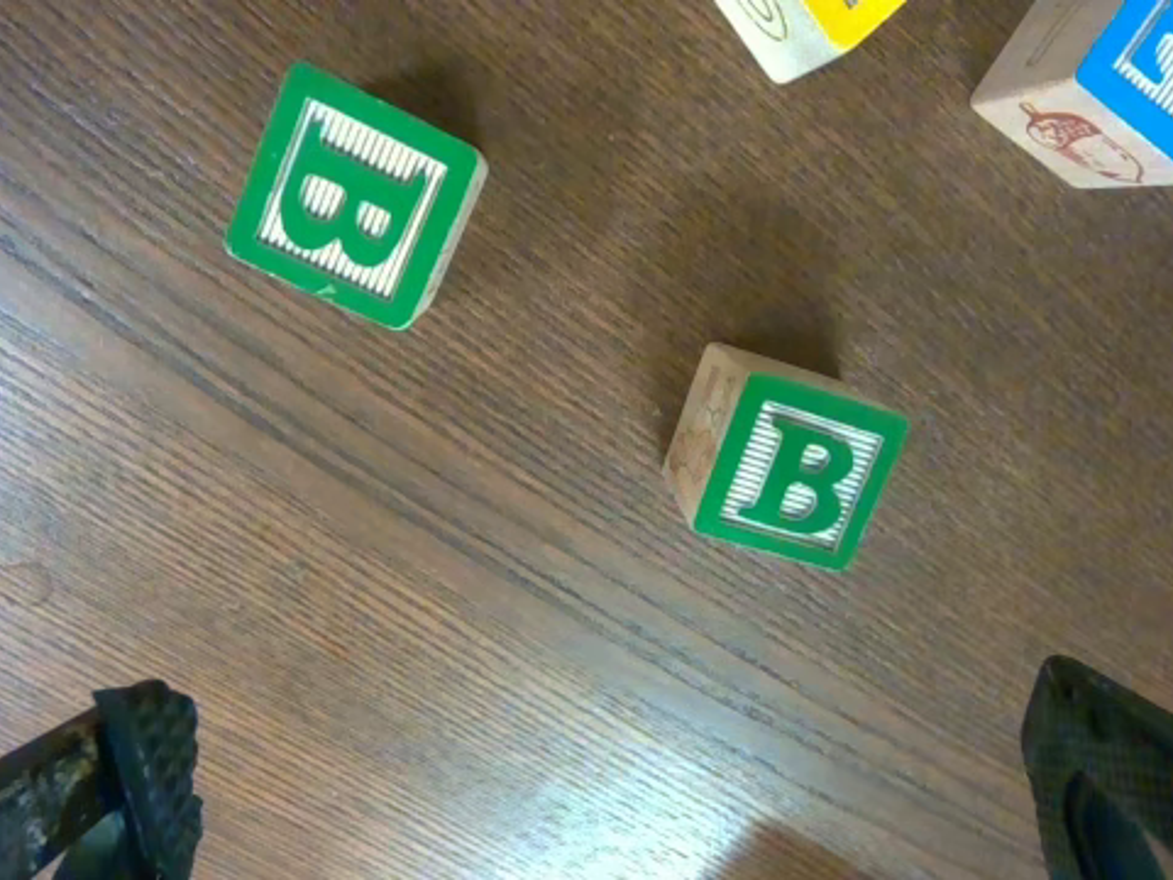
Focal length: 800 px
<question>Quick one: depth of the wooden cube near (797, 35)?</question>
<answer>13cm</answer>
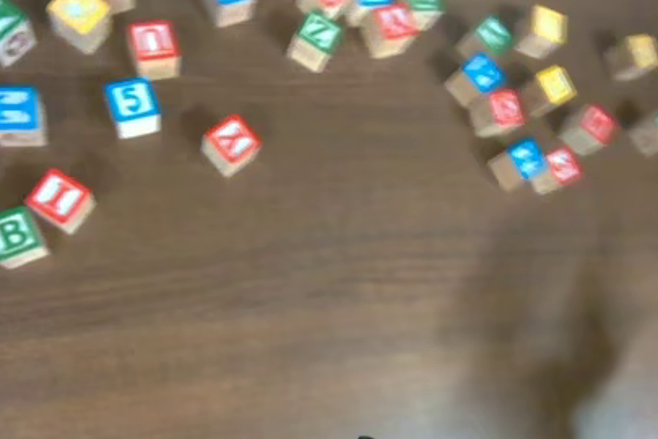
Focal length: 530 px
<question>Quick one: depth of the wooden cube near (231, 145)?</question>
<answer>40cm</answer>
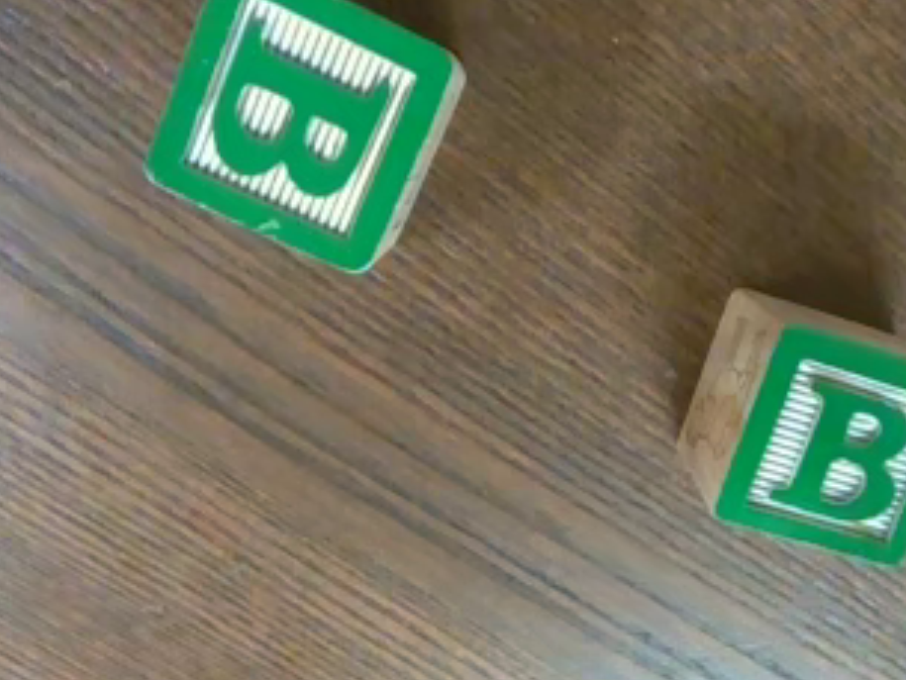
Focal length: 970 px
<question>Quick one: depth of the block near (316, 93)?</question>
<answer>12cm</answer>
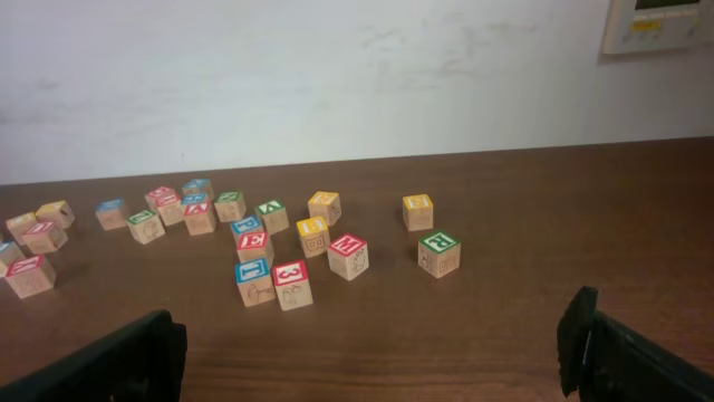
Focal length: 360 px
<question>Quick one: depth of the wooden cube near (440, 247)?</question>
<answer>35cm</answer>
